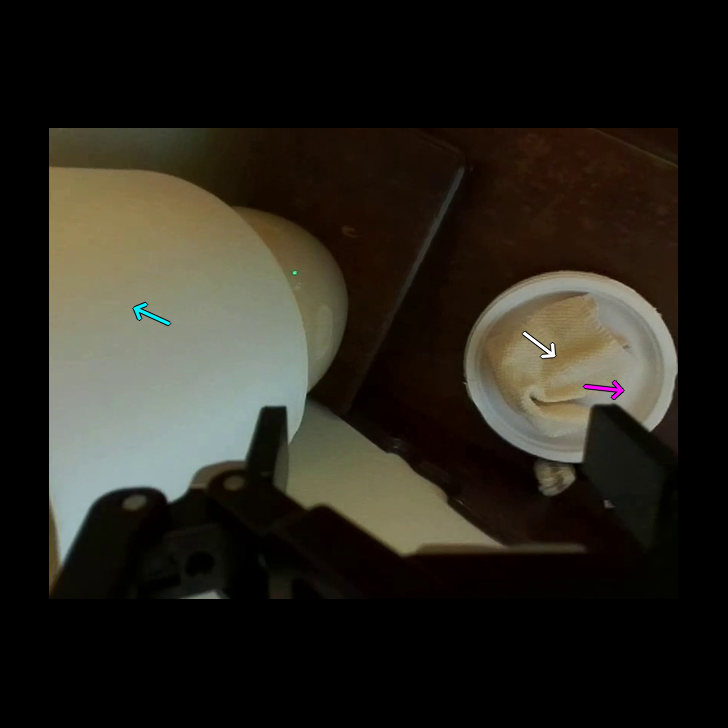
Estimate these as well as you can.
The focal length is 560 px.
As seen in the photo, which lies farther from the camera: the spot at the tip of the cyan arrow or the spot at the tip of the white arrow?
the spot at the tip of the white arrow

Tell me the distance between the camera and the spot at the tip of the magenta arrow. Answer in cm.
73.2 cm

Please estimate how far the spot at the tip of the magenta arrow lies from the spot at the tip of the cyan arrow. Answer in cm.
64.4 cm

